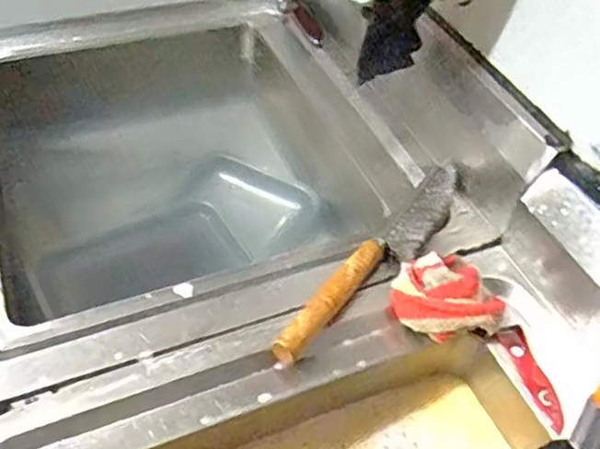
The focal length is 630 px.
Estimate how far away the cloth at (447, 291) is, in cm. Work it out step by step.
Edge pixels: (390, 302), (504, 302)
Actual size ≈ 11.1 cm
Size in pixels = 504 - 390 = 114 px
Distance = focal length · actual size / size in pixels = 630 · 11.1 / 114 = 61.3 cm
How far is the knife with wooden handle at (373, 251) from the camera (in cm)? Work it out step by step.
Edge pixels: (460, 176), (279, 363)
Actual size ≈ 26.2 cm
Size in pixels = √((460 - 279)² + (363 - 176)²) = 260 px
Distance = focal length · actual size / size in pixels = 630 · 26.2 / 260 = 63.5 cm
